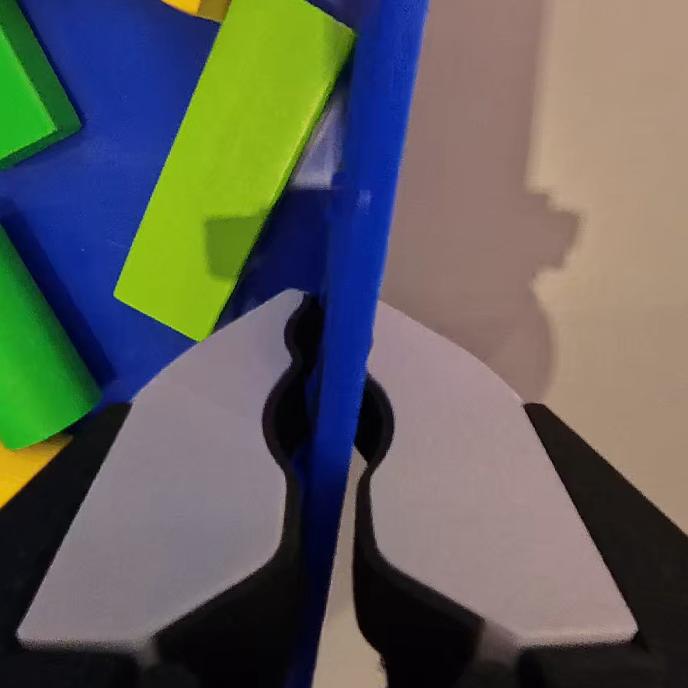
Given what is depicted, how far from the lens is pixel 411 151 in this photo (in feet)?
0.546

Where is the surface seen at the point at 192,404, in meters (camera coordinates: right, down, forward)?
(-0.024, 0.009, 0.097)

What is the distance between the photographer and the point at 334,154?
0.158 metres

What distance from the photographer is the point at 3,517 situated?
0.253 feet

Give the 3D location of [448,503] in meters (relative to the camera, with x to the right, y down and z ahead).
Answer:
(0.013, 0.020, 0.080)

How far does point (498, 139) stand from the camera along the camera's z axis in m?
0.163

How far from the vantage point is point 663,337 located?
0.584 feet

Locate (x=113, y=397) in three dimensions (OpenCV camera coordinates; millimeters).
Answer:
(-73, 16, 198)

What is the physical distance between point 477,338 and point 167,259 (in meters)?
0.091

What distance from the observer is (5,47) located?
0.476 ft

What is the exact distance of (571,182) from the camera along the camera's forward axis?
165mm

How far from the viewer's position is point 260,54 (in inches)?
5.46

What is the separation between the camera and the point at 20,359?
0.168 m
